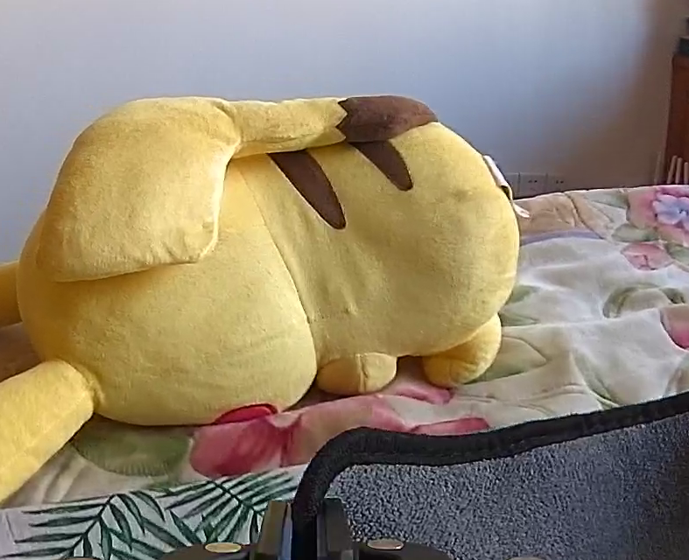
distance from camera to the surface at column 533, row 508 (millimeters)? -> 184 millimeters
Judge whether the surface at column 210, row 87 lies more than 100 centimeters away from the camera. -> yes
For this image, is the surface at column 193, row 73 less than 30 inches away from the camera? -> no
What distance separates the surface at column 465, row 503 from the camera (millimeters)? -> 177 millimeters
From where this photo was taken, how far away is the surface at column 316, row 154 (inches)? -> 18.2 inches
